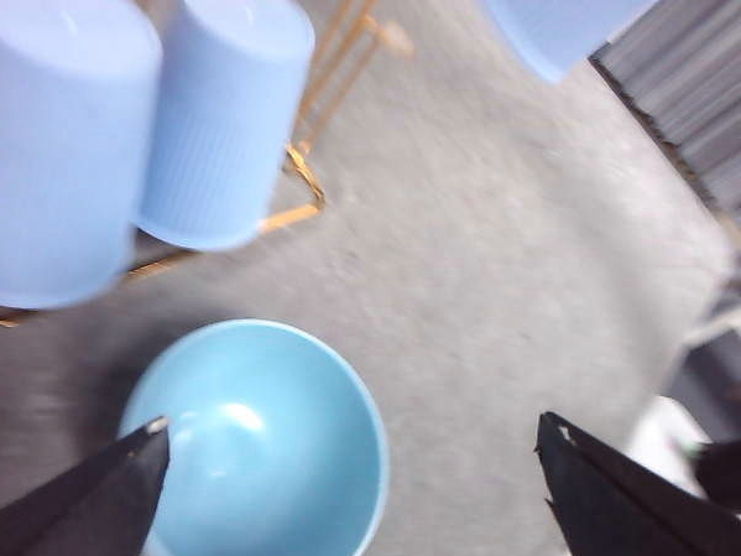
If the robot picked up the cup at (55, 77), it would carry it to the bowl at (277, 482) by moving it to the right in the frame.
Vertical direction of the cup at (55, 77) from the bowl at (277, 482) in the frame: up
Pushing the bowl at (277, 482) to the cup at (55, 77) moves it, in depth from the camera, closer
